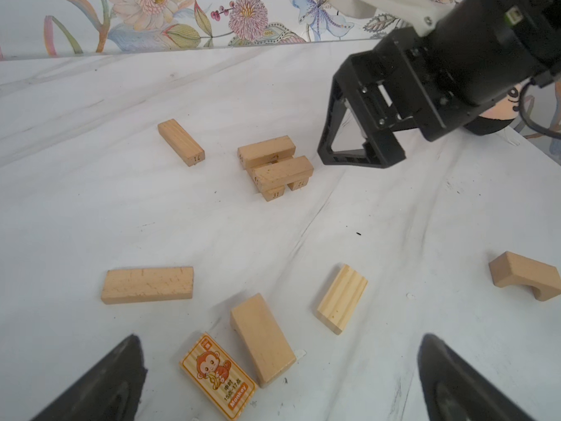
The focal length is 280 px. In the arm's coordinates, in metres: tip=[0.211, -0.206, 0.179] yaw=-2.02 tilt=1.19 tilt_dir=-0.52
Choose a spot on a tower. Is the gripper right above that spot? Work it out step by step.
Tower: at (275, 166)
Spot straight below the gripper: (244, 409)
Error right in the picture ≈ 0.021 m
Error up in the picture ≈ 0.230 m
Picture right, in the arm's axes = (cos(yaw), sin(yaw)) = (cos(-2.02), sin(-2.02)) = (-0.434, -0.901)
Picture up, in the arm's axes = (-sin(yaw), cos(yaw)) = (0.901, -0.434)
Move = error right · picture right + error up · picture up = 0.021 · (-0.434, -0.901) + 0.230 · (0.901, -0.434) = (0.198, -0.119) m
New position = tip + move = (0.211, -0.206) + (0.198, -0.119) = (0.409, -0.325) m
Distance to move = √(0.198² + (-0.119)²) = 0.231 m
Lined up (within 0.02 m)? 0.231 ≥ 0.02, so no
